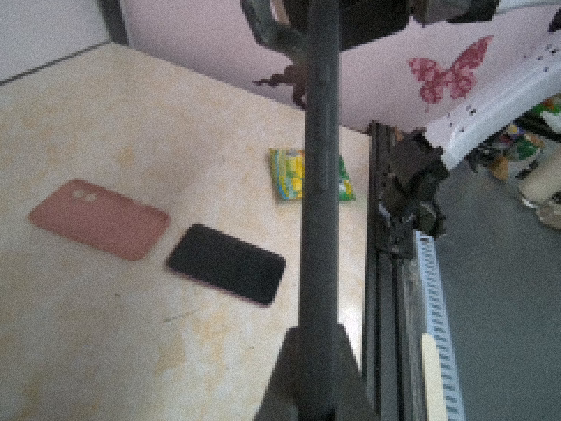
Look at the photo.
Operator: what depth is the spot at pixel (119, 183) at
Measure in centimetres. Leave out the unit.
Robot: 41.7
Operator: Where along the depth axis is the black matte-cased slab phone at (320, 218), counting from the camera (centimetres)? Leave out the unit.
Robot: 6.3
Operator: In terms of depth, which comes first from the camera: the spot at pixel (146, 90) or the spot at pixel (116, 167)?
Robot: spot at pixel (116, 167)
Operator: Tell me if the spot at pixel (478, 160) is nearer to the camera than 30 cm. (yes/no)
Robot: No
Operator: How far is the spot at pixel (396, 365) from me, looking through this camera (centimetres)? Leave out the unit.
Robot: 31.6
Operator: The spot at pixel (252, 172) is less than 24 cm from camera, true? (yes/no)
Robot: No
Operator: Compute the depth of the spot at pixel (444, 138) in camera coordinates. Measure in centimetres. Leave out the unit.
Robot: 33.3
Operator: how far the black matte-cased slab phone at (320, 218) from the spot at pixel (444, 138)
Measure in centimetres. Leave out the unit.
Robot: 36.6
